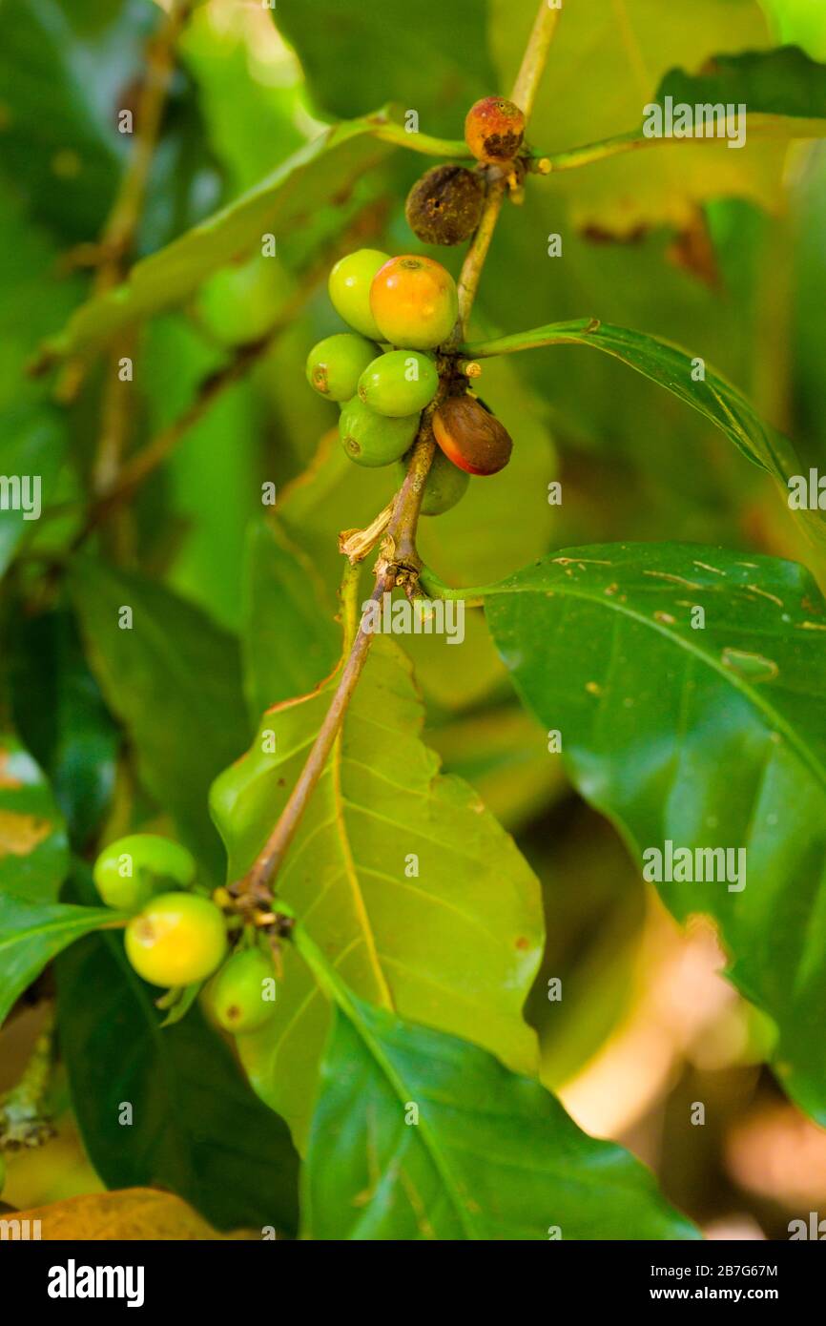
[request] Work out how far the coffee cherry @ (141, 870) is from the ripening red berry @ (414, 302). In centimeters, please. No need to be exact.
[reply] Somewhere around 10 cm.
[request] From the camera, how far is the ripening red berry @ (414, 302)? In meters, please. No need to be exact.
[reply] 0.26 m from the camera.
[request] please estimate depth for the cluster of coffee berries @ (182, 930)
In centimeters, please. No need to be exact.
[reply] Its depth is about 25 cm.
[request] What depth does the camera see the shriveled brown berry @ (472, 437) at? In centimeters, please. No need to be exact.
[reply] Approximately 26 cm.
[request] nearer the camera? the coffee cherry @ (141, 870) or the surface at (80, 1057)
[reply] The coffee cherry @ (141, 870), it seems.
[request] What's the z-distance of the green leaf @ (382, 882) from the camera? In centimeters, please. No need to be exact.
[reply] It's roughly 29 cm from the lens.
